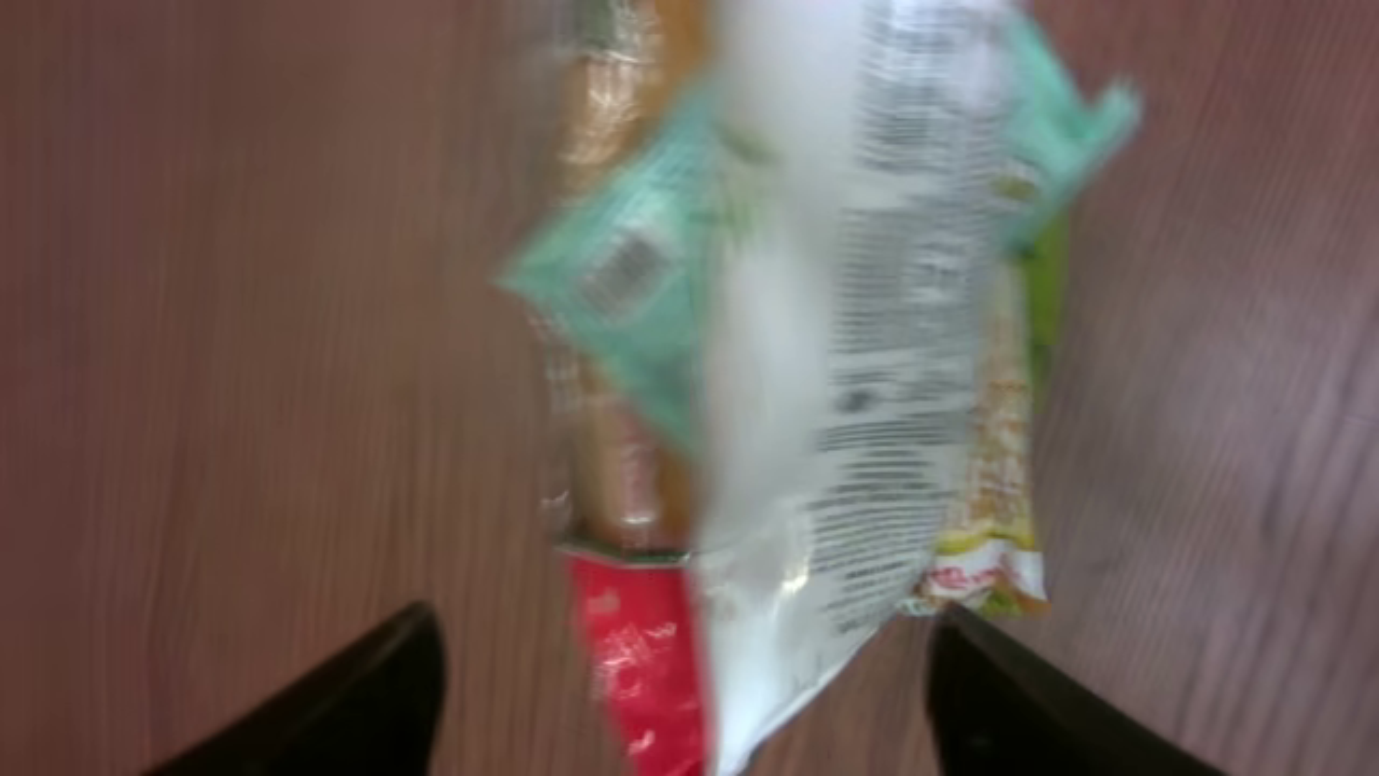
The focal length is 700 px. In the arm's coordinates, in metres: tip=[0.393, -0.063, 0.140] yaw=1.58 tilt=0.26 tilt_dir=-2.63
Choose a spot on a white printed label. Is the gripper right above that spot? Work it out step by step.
White printed label: pixel (884, 369)
Where the gripper would land: (720, 490)
Error right in the image ≈ 0.034 m
Error up in the image ≈ 0.027 m
Image right, in the arm's axes = (cos(yaw), sin(yaw)) = (cos(1.58), sin(1.58)) = (-0.009, 1.000)
Image up, in the arm's axes = (-sin(yaw), cos(yaw)) = (-1.000, -0.009)
Move = error right × image right + error up × image up = 0.034 × (-0.009, 1.000) + 0.027 × (-1.000, -0.009) = (-0.027, 0.034) m
New position = tip + move = (0.393, -0.063) + (-0.027, 0.034) = (0.366, -0.029) m
Length of the move = √((-0.027)² + 0.034²) = 0.043 m
Lined up (within 0.02 m)? 0.043 ≥ 0.02, so no
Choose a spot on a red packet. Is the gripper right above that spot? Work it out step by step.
Red packet: pixel (636, 645)
Where the gripper would land: (720, 490)
Error right in the image ≈ -0.025 m
Error up in the image ≈ -0.056 m
Image right, in the arm's axes = (cos(yaw), sin(yaw)) = (cos(1.58), sin(1.58)) = (-0.009, 1.000)
Image up, in the arm's axes = (-sin(yaw), cos(yaw)) = (-1.000, -0.009)
Move = error right × image right + error up × image up = -0.025 × (-0.009, 1.000) + (-0.056) × (-1.000, -0.009) = (0.056, -0.024) m
New position = tip + move = (0.393, -0.063) + (0.056, -0.024) = (0.449, -0.087) m
Length of the move = √(0.056² + (-0.024)²) = 0.061 m
Lined up (within 0.02 m)? 0.061 ≥ 0.02, so no
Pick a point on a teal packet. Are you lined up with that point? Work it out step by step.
Teal packet: pixel (645, 216)
Where the gripper would land: (720, 490)
Error right in the image ≈ -0.020 m
Error up in the image ≈ 0.059 m
Image right, in the arm's axes = (cos(yaw), sin(yaw)) = (cos(1.58), sin(1.58)) = (-0.009, 1.000)
Image up, in the arm's axes = (-sin(yaw), cos(yaw)) = (-1.000, -0.009)
Move = error right × image right + error up × image up = -0.020 × (-0.009, 1.000) + 0.059 × (-1.000, -0.009) = (-0.059, -0.021) m
New position = tip + move = (0.393, -0.063) + (-0.059, -0.021) = (0.334, -0.084) m
Length of the move = √((-0.059)² + (-0.021)²) = 0.063 m
Lined up (within 0.02 m)? 0.063 ≥ 0.02, so no
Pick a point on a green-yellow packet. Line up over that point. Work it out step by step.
Green-yellow packet: pixel (992, 537)
Where the gripper would land: (720, 490)
Error right in the image ≈ 0.071 m
Error up in the image ≈ -0.025 m
Image right, in the arm's axes = (cos(yaw), sin(yaw)) = (cos(1.58), sin(1.58)) = (-0.009, 1.000)
Image up, in the arm's axes = (-sin(yaw), cos(yaw)) = (-1.000, -0.009)
Move = error right × image right + error up × image up = 0.071 × (-0.009, 1.000) + (-0.025) × (-1.000, -0.009) = (0.024, 0.071) m
New position = tip + move = (0.393, -0.063) + (0.024, 0.071) = (0.417, 0.008) m
Length of the move = √(0.024² + 0.071²) = 0.075 m
Lined up already (within 0.02 m)? 0.075 ≥ 0.02, so no
